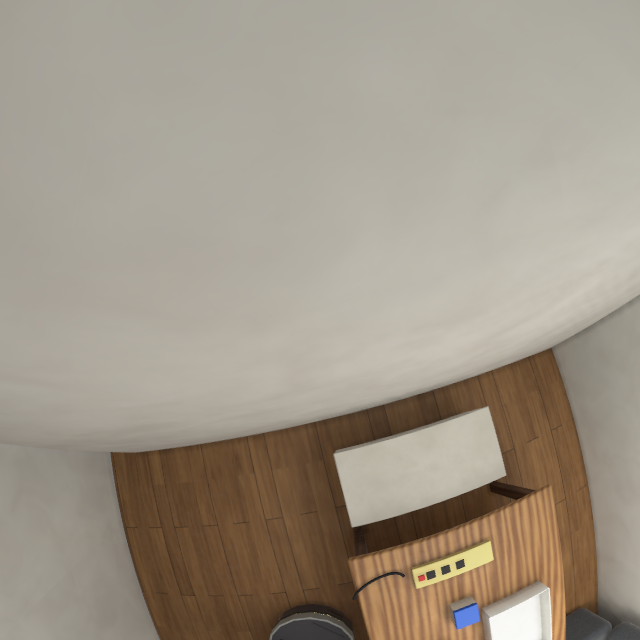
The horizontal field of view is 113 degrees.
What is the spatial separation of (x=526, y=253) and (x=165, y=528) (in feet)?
9.367

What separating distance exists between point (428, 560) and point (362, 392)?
3.312ft

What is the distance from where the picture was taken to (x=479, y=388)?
88.52 inches

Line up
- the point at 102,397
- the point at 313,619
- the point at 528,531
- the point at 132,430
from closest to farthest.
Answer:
the point at 102,397, the point at 132,430, the point at 528,531, the point at 313,619

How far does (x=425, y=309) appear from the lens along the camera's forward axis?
0.496 m

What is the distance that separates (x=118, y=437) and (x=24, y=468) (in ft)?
3.605

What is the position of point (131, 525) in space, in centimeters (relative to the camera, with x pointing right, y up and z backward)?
(-159.5, -173.9, -202.3)

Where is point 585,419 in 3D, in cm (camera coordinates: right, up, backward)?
(214.2, -80.3, -190.5)

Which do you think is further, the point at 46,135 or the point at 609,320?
the point at 609,320

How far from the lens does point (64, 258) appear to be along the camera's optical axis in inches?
7.48

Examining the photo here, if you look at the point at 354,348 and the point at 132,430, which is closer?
the point at 354,348

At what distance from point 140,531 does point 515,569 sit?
2.736m

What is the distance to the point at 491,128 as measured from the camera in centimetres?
17.4

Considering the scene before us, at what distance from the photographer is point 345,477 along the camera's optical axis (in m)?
1.711

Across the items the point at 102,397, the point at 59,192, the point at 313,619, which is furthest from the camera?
the point at 313,619

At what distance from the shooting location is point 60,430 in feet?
2.734

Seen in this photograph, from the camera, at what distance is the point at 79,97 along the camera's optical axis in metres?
0.096

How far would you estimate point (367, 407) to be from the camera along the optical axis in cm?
216.1

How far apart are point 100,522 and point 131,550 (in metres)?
0.409

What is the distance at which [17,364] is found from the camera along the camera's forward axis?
12.51 inches

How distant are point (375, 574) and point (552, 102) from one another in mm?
1829

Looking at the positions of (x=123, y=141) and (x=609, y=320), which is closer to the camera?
(x=123, y=141)

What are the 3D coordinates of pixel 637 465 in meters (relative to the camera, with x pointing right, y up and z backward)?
(2.200, -1.008, -1.294)
